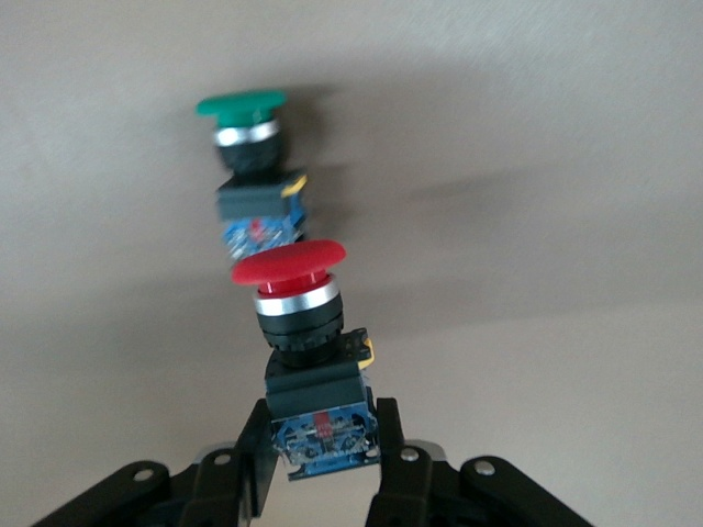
Prompt: Where along the depth axis is the red button, counting from the camera? No need to be exact.
Response: 143 mm

